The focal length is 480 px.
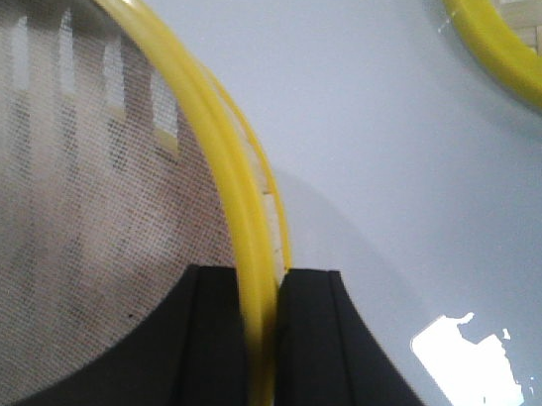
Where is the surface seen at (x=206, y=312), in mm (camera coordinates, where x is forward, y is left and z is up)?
(95, 13, -21)

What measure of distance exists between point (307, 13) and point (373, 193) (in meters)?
0.118

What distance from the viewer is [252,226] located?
102mm

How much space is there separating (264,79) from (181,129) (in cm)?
15.1

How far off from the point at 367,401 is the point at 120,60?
122mm

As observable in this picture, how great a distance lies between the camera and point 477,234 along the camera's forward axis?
27.0cm

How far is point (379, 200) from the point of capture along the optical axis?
0.272 metres

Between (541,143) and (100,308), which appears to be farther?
(541,143)

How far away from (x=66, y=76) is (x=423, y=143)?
0.649 feet

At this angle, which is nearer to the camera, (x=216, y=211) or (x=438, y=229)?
(x=216, y=211)

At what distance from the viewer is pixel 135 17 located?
0.351ft

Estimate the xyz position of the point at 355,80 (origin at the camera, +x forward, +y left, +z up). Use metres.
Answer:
(0.287, -0.050, 0.072)

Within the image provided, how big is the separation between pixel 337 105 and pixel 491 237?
0.369ft

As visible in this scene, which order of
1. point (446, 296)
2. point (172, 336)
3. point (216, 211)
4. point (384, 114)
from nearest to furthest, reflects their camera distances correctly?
point (172, 336)
point (216, 211)
point (446, 296)
point (384, 114)

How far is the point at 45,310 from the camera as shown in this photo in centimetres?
15.6

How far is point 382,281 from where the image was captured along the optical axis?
10.39 inches

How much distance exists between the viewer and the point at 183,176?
0.147 m

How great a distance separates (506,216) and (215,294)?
0.222 meters

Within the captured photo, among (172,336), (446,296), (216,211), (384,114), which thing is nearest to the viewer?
(172,336)

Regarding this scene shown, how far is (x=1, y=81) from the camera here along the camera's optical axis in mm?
157

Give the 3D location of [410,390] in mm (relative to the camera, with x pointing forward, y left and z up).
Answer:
(76, -21, -29)

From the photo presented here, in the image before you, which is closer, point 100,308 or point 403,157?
point 100,308

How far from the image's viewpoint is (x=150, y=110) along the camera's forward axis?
14.8 centimetres
